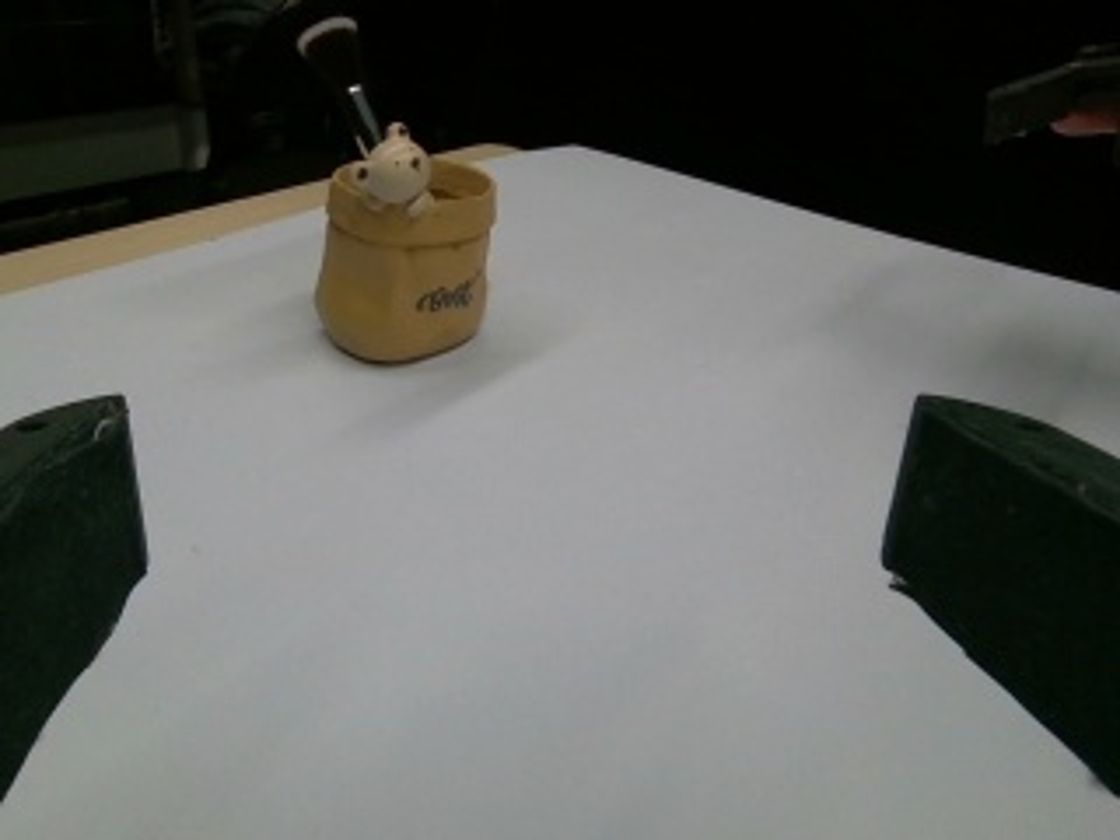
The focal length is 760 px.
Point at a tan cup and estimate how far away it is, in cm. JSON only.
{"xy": [404, 278], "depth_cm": 33.6}
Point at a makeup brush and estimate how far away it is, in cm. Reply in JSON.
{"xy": [330, 40], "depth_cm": 34.6}
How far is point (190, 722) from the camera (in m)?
0.202
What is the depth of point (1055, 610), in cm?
6.1
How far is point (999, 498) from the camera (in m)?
0.066
